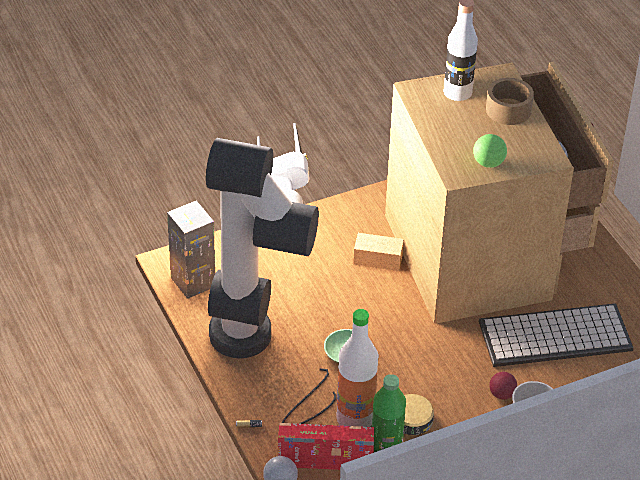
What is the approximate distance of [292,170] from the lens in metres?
3.551

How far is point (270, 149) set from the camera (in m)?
3.407

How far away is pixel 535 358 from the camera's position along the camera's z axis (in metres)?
3.694

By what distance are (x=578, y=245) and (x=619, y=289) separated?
17.9 centimetres

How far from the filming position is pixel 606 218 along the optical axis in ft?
17.543

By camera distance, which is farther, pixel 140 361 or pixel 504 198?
pixel 140 361

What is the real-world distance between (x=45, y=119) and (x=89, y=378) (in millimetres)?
1102

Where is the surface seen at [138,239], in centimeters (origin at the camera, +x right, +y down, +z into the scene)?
(-53.3, -0.1, 524.1)

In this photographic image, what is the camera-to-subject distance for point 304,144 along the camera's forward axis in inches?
218.82

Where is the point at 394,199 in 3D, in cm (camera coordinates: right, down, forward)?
(16.3, -8.9, 390.6)

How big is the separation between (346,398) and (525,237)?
0.516 metres

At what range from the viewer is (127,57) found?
19.186 ft

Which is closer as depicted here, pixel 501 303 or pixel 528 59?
pixel 501 303

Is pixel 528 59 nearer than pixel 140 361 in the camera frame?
No

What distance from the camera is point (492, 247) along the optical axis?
3.661 m

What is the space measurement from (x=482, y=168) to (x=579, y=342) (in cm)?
45.0

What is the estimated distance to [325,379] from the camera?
3655 millimetres

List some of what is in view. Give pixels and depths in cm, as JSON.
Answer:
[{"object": "box", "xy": [378, 251], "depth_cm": 385.9}, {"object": "ball", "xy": [490, 150], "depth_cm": 351.4}]
